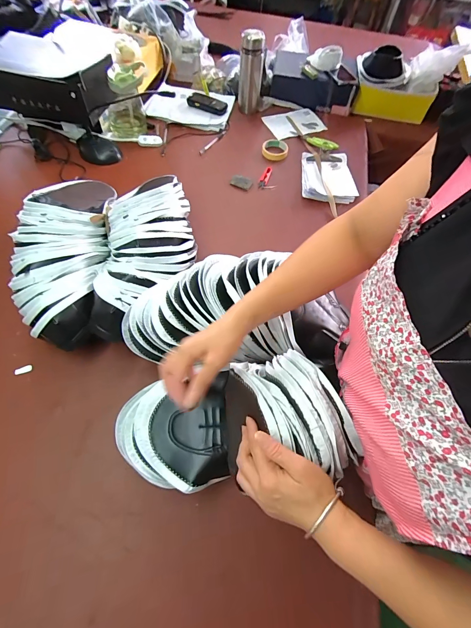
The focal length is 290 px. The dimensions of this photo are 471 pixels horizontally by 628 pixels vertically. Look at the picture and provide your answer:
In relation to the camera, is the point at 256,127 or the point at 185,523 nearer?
the point at 185,523

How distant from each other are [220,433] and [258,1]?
2605 mm

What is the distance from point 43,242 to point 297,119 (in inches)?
37.73

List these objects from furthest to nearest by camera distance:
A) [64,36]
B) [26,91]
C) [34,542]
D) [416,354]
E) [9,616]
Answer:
[64,36], [26,91], [34,542], [9,616], [416,354]

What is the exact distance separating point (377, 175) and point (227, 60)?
71.4 cm

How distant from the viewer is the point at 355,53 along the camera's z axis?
159.4cm

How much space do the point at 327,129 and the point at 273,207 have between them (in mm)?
407

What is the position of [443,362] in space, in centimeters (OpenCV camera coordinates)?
(14.3, 3.3, 20.2)

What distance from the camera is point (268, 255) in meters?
0.583

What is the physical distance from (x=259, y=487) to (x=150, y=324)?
1.046ft

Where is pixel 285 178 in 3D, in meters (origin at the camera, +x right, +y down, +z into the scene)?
(0.158, -0.426, 0.921)

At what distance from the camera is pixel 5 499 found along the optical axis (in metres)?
0.530

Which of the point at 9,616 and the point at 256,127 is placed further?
the point at 256,127

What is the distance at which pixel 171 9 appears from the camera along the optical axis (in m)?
1.278

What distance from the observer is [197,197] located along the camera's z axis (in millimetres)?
855

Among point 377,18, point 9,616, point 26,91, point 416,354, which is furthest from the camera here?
point 377,18

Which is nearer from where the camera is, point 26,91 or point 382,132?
point 26,91

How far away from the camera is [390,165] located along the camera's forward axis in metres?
1.099

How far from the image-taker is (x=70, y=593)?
425 millimetres

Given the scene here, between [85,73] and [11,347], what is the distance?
783 millimetres

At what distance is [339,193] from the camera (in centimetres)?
87.0

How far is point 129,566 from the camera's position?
44.7 centimetres

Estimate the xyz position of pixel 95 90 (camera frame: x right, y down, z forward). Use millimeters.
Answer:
(-418, -666, 875)
